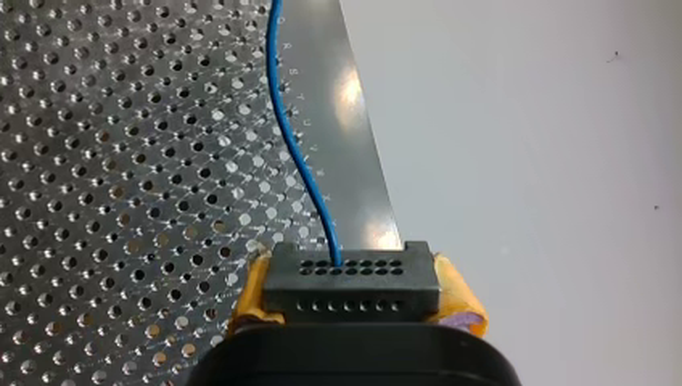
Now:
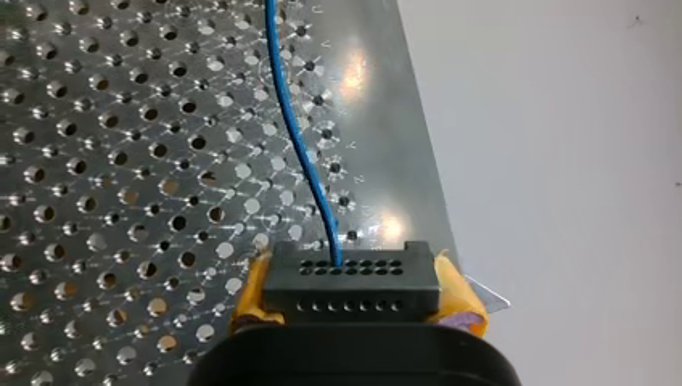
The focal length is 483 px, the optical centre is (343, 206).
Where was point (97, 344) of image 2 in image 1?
[108, 359]
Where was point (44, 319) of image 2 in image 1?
[68, 341]
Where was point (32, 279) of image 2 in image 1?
[60, 311]
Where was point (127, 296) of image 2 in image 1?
[130, 323]
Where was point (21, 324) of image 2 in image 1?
[52, 344]
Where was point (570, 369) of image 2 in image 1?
out of view
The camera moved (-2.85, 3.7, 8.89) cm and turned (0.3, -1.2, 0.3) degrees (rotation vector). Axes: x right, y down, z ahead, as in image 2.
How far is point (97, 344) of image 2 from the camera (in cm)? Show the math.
Match in image 1: (108, 359)
Lens distortion: small
With the camera's turn undone = (108, 359) rotated by (-0.3, 1.2, -0.3) degrees = (121, 361)
Parallax in x = 121 − 97 = 24 px
Pixels from centre = 121 − 343 = -222 px
Depth = (focal length × move right − pixels from centre × move ahead) / parallax = (483 × (-2.85) − (-222) × 8.89) / 24 = (-1376.55 − (-1973.58)) / 24 = 597.03 / 24 = 24.9 cm
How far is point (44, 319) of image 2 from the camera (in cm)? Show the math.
Match in image 1: (68, 341)
Lens distortion: small
With the camera's turn undone = (68, 341) rotated by (-0.3, 1.2, -0.3) degrees = (82, 344)
Parallax in x = 82 − 44 = 38 px
Pixels from centre = 82 − 343 = -261 px
Depth = (focal length × move right − pixels from centre × move ahead) / parallax = (483 × (-2.85) − (-261) × 8.89) / 38 = (-1376.55 − (-2320.29)) / 38 = 943.74 / 38 = 24.8 cm
